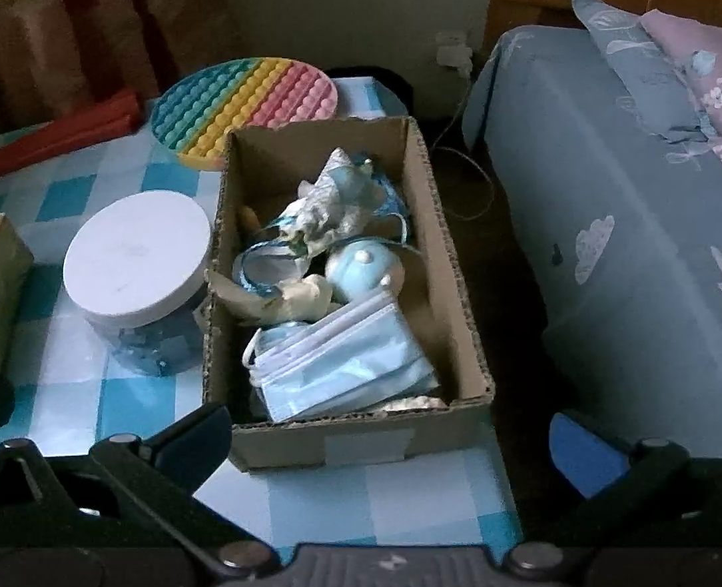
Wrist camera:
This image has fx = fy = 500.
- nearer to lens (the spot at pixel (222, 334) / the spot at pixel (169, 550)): spot at pixel (169, 550)
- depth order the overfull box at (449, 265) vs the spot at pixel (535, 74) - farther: spot at pixel (535, 74)
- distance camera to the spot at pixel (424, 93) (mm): 1245
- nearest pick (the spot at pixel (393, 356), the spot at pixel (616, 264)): spot at pixel (393, 356)
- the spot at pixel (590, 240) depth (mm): 686
